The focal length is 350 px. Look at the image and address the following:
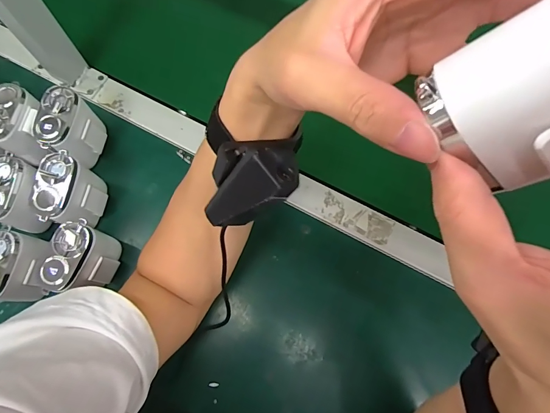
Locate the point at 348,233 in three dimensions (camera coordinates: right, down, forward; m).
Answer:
(0.086, 0.032, 0.423)

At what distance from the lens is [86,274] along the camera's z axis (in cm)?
33.5

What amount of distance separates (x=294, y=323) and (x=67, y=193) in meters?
0.28

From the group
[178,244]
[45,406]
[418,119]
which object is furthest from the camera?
[178,244]

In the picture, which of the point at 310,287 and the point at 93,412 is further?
the point at 310,287

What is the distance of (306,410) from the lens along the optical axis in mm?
372

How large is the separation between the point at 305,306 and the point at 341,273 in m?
0.06

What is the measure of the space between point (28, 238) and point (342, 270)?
33.8 cm

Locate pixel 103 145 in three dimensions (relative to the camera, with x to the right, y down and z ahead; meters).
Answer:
(-0.214, -0.076, 0.427)

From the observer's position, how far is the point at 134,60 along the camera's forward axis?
616mm

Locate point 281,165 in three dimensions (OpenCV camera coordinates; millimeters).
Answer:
(3, -23, 195)

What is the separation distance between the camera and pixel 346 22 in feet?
0.47

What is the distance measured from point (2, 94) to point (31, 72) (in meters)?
0.12

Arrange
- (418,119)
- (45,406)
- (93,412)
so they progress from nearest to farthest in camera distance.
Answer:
(418,119) → (45,406) → (93,412)

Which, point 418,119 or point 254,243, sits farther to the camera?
point 254,243

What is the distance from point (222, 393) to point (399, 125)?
1.136ft

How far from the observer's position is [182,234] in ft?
0.93

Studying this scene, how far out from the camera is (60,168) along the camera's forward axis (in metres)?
0.35

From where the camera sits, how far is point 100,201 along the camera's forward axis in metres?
0.40

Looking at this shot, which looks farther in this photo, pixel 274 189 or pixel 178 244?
pixel 178 244

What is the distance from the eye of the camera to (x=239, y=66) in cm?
20.1

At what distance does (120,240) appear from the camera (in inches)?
16.32

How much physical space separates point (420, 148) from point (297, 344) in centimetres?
31.1
